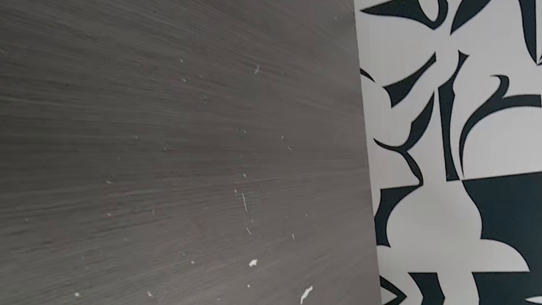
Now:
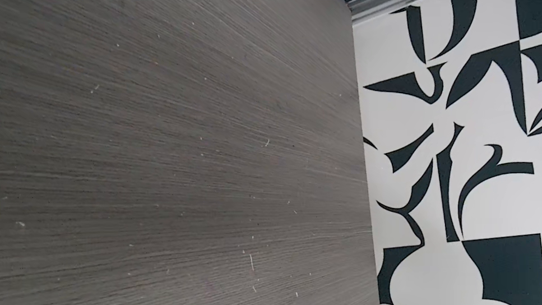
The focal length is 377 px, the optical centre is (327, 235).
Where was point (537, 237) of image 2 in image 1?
[540, 175]
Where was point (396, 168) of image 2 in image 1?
[395, 102]
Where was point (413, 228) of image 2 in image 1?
[411, 167]
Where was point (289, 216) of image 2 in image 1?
[283, 153]
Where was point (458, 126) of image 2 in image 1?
[463, 55]
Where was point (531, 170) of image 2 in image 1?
[538, 103]
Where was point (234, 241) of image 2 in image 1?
[224, 180]
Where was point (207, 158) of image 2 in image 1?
[190, 85]
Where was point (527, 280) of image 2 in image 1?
[527, 219]
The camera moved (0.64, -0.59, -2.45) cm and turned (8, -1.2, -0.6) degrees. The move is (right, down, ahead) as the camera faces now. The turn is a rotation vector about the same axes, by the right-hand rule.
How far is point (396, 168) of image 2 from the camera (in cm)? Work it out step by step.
In image 1: (395, 102)
Lens distortion: small, but non-square pixels can throw off triangulation
Depth ≈ 77.6 cm
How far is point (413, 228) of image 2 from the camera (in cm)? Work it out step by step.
In image 1: (411, 167)
Lens distortion: small
Without the rotation = (411, 167) rotated by (-8, 1.2, 0.6) degrees = (418, 221)
Parallax in y = 221 - 228 = -7 px, too small to triangulate
Depth ≈ 76.3 cm
